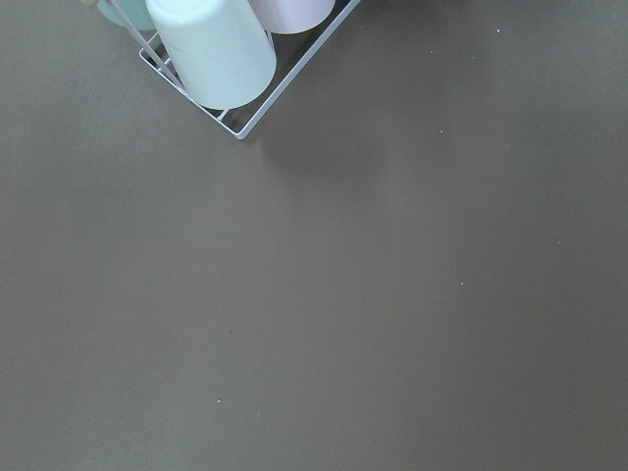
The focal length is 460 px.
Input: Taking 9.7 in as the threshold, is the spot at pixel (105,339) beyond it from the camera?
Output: yes
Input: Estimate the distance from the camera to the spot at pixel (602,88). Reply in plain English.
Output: The depth is 16.4 in.
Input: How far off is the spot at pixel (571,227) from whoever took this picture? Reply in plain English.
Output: It's about 16.0 in away.
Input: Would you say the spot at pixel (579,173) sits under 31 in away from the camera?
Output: yes
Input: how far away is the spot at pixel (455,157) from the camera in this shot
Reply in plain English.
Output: Looks like 16.6 in.
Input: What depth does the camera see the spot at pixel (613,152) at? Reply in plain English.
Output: Around 16.1 in.
